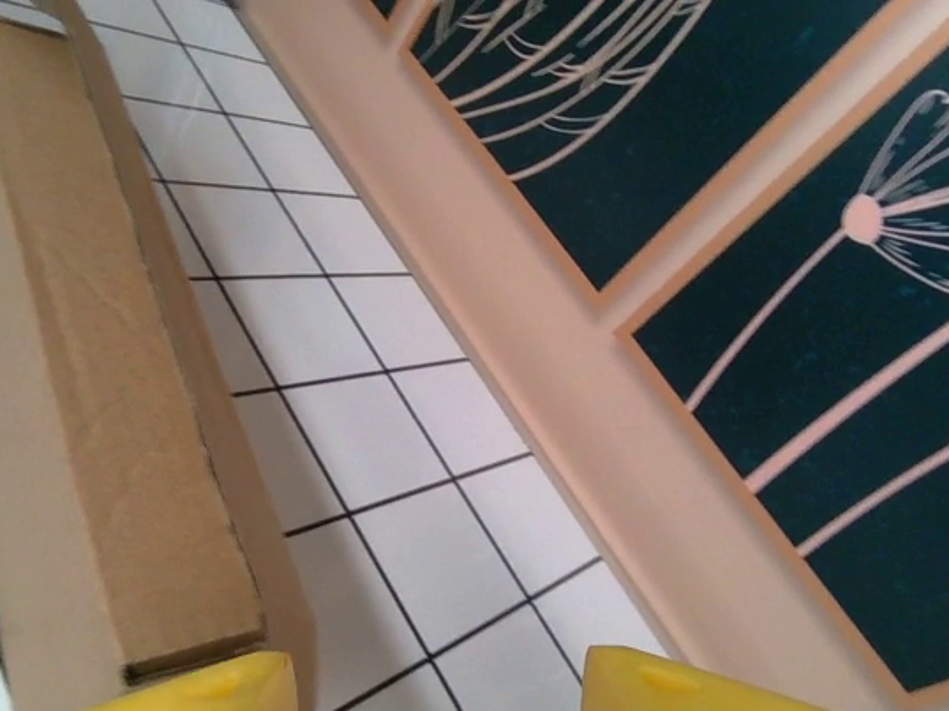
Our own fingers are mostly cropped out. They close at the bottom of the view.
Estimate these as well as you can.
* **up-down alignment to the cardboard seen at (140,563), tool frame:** down by 0.040 m
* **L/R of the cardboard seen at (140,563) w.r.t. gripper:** left
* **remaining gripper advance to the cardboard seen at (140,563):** 0.079 m
